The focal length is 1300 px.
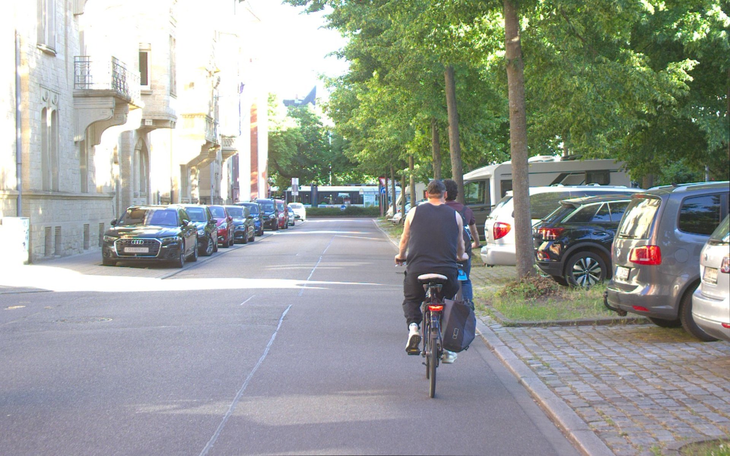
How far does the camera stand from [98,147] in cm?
3789

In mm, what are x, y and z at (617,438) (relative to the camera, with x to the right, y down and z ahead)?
(1642, 1378, 8403)

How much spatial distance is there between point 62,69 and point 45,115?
2.39 meters

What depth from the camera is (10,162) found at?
30.0 meters

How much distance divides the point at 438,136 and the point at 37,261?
19.8m

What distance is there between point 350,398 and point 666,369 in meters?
3.03

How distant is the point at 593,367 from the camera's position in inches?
465

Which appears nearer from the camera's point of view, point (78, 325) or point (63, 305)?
point (78, 325)

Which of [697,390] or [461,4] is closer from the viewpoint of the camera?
[697,390]

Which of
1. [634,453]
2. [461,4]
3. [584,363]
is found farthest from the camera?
[461,4]

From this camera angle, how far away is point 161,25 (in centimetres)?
4593

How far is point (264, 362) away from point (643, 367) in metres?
3.50

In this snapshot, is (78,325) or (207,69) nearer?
(78,325)

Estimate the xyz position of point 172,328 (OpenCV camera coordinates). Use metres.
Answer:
(-2.21, 1.22, 15.16)

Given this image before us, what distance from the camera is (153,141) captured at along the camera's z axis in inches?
1866

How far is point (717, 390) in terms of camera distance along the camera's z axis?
402 inches

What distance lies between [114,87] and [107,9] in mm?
3438

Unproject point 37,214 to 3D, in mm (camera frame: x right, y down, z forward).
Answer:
(-7565, -205, 30288)

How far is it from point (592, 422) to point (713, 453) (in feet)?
5.12

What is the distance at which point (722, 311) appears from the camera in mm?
11178

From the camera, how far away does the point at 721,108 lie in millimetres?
26301

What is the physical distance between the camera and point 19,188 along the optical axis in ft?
98.0

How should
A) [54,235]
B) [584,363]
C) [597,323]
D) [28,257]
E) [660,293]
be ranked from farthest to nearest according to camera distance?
[54,235] → [28,257] → [597,323] → [660,293] → [584,363]
